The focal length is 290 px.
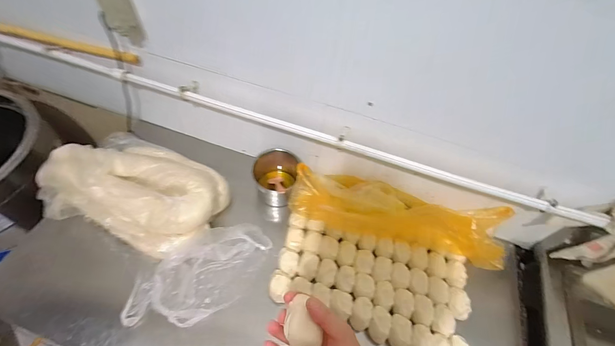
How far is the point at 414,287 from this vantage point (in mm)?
687

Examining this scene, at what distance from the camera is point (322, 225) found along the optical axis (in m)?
0.752

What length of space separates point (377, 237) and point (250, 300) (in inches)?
13.48

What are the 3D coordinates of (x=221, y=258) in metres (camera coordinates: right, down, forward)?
(-0.198, 0.197, 0.670)

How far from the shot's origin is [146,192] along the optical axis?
714 millimetres

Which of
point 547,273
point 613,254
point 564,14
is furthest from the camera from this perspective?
point 547,273

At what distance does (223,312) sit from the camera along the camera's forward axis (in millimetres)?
638

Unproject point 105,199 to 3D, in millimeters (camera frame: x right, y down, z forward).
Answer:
(-492, 65, 712)

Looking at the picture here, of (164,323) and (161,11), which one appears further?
(161,11)

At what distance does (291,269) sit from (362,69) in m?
0.604

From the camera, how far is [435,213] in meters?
0.729

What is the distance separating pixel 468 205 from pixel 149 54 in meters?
0.884

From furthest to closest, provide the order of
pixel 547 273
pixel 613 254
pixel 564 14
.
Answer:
pixel 547 273
pixel 613 254
pixel 564 14

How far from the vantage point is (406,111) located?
856mm

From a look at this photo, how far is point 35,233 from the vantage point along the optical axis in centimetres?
70.2

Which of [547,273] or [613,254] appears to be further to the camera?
[547,273]

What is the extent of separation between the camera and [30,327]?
62.4cm

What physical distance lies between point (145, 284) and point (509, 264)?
0.908 metres

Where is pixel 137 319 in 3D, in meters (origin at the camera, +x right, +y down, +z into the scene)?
(-0.362, 0.312, 0.622)

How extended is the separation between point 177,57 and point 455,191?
79.2 centimetres

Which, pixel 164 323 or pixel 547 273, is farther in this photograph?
pixel 547 273

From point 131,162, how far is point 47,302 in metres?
0.357

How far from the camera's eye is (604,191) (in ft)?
1.947
